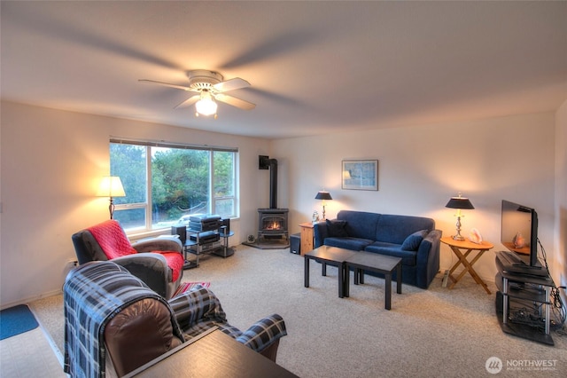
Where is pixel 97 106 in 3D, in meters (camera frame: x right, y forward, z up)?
(-2.27, 3.24, 1.01)

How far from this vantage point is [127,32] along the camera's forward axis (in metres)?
1.58

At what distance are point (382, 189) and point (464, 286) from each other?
6.31 ft

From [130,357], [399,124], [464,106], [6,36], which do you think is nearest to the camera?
[130,357]

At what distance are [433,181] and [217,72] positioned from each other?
380 centimetres

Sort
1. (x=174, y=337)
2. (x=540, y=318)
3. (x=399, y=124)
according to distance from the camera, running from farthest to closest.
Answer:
1. (x=399, y=124)
2. (x=540, y=318)
3. (x=174, y=337)

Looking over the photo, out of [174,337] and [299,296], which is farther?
[299,296]

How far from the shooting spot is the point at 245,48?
5.84ft

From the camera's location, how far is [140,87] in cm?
255

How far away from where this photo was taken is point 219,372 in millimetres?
996

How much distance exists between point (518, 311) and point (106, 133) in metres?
5.52

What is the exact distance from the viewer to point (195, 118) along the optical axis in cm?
402

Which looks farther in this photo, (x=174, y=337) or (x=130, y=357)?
(x=174, y=337)

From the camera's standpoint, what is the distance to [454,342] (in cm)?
245

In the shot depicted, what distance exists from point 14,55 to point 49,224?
233 cm

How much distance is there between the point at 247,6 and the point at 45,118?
3414mm

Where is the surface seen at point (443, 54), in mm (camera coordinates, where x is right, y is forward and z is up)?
(1130, 1873, 949)

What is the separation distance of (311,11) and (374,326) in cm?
280

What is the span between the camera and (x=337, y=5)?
52.7 inches

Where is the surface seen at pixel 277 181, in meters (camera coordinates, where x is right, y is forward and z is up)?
(-0.14, 6.36, 0.18)

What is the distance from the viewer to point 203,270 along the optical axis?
432cm

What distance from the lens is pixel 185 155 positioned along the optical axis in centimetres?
491

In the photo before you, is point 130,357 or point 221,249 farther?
point 221,249
